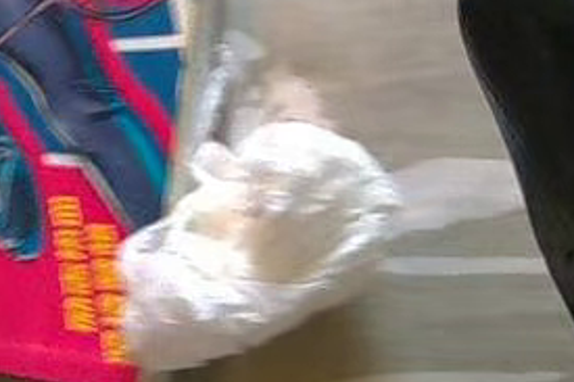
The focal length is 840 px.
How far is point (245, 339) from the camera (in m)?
0.148
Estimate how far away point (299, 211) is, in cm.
14.4
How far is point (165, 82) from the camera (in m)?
0.181
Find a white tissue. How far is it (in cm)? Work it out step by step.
Location: (272, 239)
Endpoints: (128, 291), (382, 173)
Size in the image = √((382 - 128)² + (291 - 173)²) = 280 px
Actual size ≈ 5.1 cm
Depth = focal length · actual size / size in the image = 840 · 5.1 / 280 = 15.3 cm
